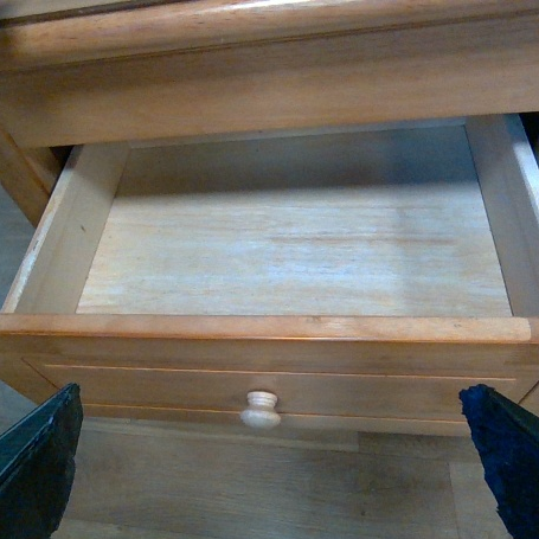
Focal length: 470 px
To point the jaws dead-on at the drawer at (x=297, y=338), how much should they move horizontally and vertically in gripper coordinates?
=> 26 mm right and 66 mm down.
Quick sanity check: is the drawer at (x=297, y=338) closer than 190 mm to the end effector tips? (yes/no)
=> Yes.
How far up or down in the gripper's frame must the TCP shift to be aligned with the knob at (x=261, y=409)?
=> 134 mm down.
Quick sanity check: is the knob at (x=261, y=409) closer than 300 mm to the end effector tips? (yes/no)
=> Yes.
